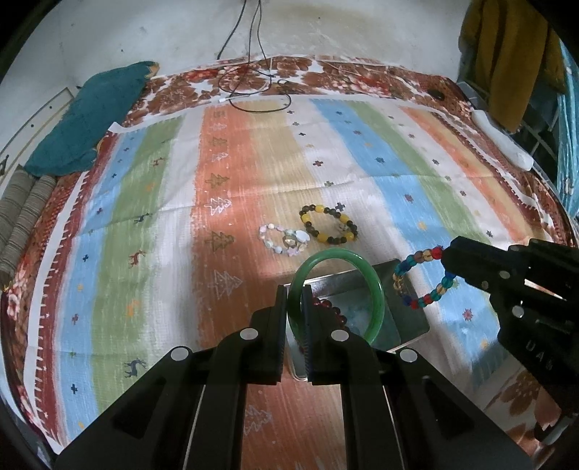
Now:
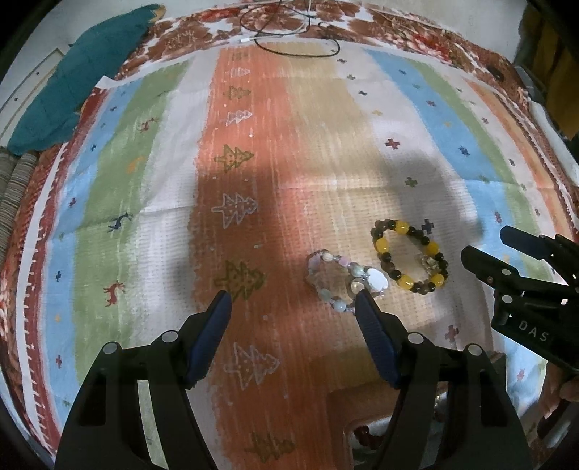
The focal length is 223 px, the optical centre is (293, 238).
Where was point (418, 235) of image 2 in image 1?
[332, 212]
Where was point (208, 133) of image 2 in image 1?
[201, 166]
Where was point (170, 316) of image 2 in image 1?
[176, 266]
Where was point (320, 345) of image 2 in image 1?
[267, 272]
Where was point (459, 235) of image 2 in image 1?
[368, 210]
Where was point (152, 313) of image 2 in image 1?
[164, 266]
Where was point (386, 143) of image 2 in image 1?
[313, 163]
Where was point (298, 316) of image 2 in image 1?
[253, 256]
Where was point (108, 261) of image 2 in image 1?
[133, 240]
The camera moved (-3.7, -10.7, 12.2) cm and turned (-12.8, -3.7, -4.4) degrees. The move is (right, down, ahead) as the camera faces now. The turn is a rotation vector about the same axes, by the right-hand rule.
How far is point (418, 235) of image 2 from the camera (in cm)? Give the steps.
Match in image 1: (332, 212)
Lens distortion: too large to triangulate
Depth by eye ~ 19.8 cm
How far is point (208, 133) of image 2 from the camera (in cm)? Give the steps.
Match in image 1: (201, 166)
Lens distortion: too large to triangulate
Depth by eye ~ 23.5 cm
